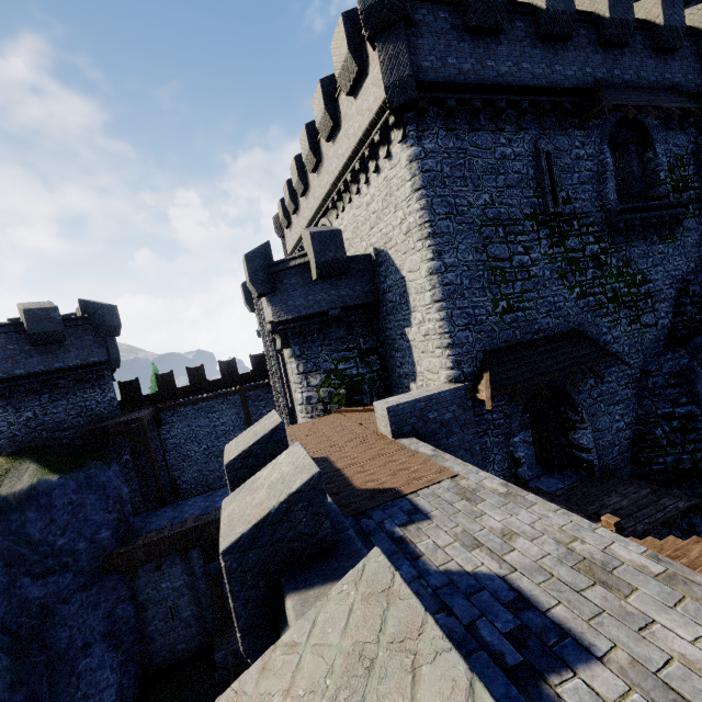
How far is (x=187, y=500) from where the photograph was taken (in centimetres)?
1912

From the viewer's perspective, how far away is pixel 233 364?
24.2 metres

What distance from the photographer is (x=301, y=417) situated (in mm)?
17000

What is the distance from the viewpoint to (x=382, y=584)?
7.02ft

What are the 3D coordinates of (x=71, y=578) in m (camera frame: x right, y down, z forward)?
(-11.38, 9.28, 14.30)

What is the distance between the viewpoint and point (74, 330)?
18.5 meters

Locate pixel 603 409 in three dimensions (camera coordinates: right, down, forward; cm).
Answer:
(983, 228, 1364)

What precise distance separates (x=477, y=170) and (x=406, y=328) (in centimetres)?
587

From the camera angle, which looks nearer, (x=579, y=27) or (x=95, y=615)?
(x=579, y=27)

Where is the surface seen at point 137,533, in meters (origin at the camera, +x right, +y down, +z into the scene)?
(-9.99, 8.55, 16.44)

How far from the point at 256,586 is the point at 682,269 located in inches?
792

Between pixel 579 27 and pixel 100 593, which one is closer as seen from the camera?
pixel 579 27

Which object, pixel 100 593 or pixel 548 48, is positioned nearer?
pixel 548 48

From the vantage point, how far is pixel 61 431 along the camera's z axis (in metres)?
18.1

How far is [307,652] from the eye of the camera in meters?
2.03

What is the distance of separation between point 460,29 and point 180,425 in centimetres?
2341

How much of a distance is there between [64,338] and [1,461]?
6168 mm

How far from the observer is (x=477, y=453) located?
11578mm

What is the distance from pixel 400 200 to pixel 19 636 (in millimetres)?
21359

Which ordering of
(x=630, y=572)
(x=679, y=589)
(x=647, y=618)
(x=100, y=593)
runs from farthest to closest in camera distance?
(x=100, y=593)
(x=630, y=572)
(x=679, y=589)
(x=647, y=618)

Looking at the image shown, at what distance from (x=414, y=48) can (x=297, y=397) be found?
13.7m

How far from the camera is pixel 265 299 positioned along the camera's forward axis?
16.7m

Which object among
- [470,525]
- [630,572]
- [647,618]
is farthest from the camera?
[470,525]
